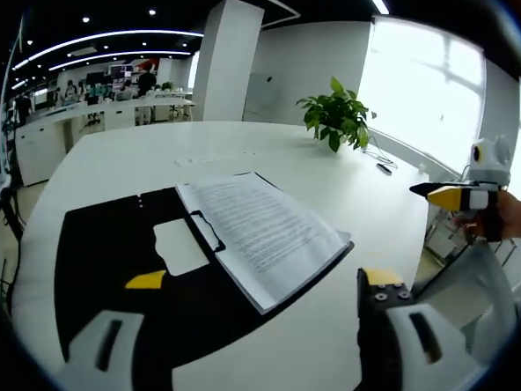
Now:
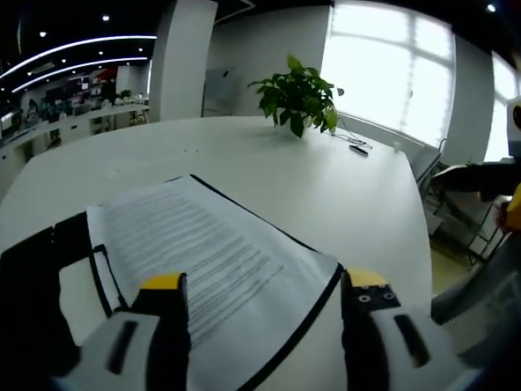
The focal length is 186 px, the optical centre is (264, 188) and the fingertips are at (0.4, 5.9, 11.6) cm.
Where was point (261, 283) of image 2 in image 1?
[307, 239]
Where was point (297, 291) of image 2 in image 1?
[328, 246]
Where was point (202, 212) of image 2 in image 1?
[270, 198]
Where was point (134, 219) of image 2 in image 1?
[220, 197]
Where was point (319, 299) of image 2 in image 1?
[339, 255]
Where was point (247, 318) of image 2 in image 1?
[300, 255]
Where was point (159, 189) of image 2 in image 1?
[233, 180]
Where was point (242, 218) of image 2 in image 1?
[296, 205]
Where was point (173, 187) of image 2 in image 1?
[243, 179]
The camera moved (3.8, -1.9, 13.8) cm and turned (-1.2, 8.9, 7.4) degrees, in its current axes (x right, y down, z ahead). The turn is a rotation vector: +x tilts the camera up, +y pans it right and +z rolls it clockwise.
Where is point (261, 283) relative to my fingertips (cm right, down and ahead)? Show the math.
Match in image 1: (307, 239)
Lens distortion: too large to triangulate
Estimated depth: about 15.9 cm
Right of the camera: about -0.3 cm
Down from the camera: about 9.0 cm
From the fingertips = (right, down, depth) - fingertips = (-0.3, 9.0, 15.9) - (0.4, 5.9, 11.6) = (-0.7, 3.1, 4.3) cm
Between the fingers? no
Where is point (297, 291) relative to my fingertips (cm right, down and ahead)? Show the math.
Match in image 1: (328, 246)
Lens distortion: too large to triangulate
Estimated depth: about 15.6 cm
Right of the camera: about 3.2 cm
Down from the camera: about 9.8 cm
From the fingertips = (right, down, depth) - fingertips = (3.2, 9.8, 15.6) - (0.4, 5.9, 11.6) = (2.8, 3.9, 4.0) cm
Between the fingers? no
